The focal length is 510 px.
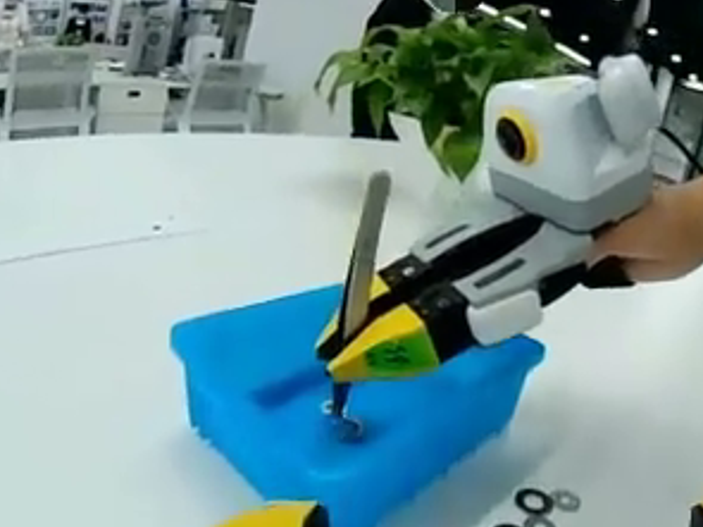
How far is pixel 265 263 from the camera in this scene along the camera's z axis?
0.46 m

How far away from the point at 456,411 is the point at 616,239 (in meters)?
0.12

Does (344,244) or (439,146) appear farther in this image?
(439,146)

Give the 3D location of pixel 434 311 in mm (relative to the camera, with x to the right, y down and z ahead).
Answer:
(36, 20, 214)

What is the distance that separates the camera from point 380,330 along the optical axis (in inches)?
8.68

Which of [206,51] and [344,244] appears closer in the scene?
[344,244]

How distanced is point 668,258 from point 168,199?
1.809 feet

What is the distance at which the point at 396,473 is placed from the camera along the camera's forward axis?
7.50 inches

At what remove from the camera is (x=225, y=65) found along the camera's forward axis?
2.75m

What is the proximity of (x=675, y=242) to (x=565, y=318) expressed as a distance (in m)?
0.23

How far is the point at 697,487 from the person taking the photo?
0.22 meters

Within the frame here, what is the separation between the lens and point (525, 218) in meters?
0.25

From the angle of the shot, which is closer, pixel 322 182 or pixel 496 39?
pixel 496 39

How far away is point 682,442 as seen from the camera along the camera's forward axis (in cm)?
26.3

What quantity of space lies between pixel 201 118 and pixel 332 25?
1.04 metres

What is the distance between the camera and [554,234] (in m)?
0.22

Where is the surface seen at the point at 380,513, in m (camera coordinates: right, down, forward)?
(0.007, 0.105, 0.196)

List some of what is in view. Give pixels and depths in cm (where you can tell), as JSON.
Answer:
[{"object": "tweezers", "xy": [365, 246], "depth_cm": 22.0}, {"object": "container", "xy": [268, 423]}, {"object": "washers", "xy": [539, 521], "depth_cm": 20.3}]
